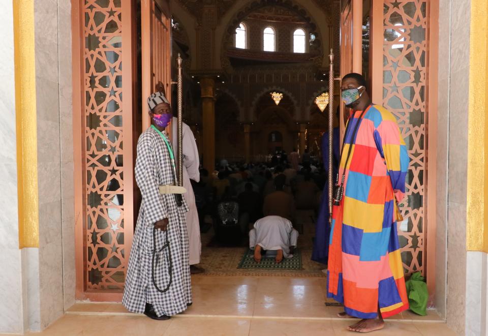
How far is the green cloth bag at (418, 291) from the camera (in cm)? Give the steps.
Edges: (414, 272), (421, 315)
Actual size ≈ 30.3 cm
Size in pixels = √((421 - 414)² + (315 - 272)²) = 44 px
Focal length ≈ 420 px
Depth = focal length · actual size / size in pixels = 420 · 30.3 / 44 = 289.2 cm
